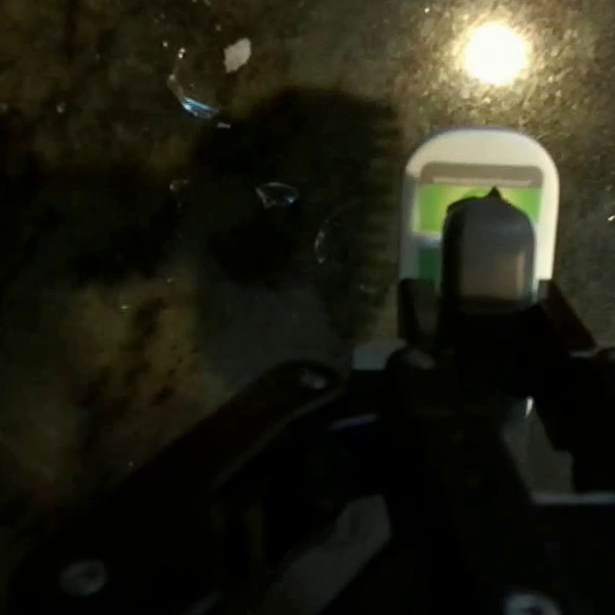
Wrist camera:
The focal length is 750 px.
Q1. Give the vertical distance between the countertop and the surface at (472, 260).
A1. Its height is 9.9 cm.

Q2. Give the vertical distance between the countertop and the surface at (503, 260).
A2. Its height is 10.1 cm.

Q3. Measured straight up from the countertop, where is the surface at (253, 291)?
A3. It's 0.0 cm up.

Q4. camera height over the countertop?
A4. The camera is at 24.1 cm.

